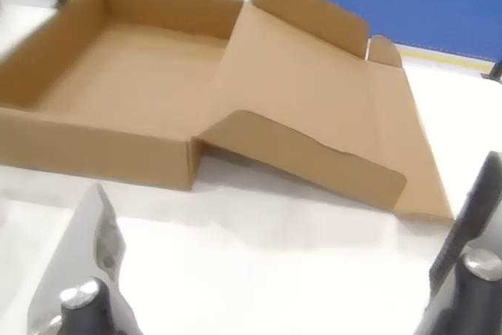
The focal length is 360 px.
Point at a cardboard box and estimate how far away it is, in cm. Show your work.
Location: (133, 77)
Edges: (7, 57), (414, 105)
Apparent size = √((414 - 7)² + (105 - 57)²) = 410 px
True size ≈ 49.0 cm
Depth = focal length · true size / apparent size = 360 · 49.0 / 410 = 43.0 cm
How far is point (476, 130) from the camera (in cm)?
48.9
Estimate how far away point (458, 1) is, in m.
2.175
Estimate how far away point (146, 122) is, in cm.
40.1
